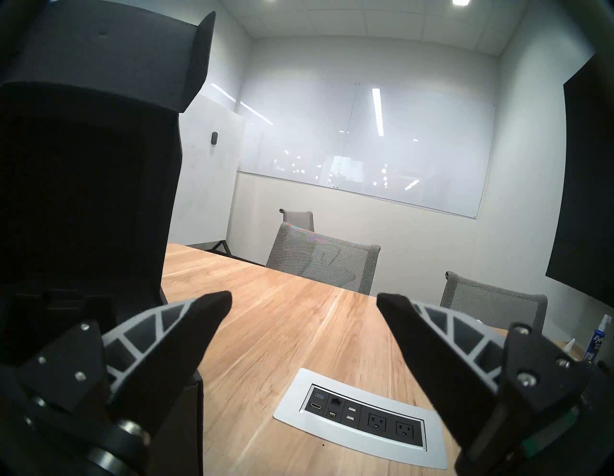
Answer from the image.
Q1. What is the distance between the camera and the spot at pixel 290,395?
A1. 12.9 inches

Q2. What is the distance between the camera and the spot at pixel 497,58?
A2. 75.0 inches

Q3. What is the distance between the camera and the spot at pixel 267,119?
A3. 110.7 inches

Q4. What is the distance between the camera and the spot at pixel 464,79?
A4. 81.5 inches

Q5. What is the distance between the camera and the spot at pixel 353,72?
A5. 96.3 inches

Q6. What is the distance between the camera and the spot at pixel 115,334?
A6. 2.4 inches

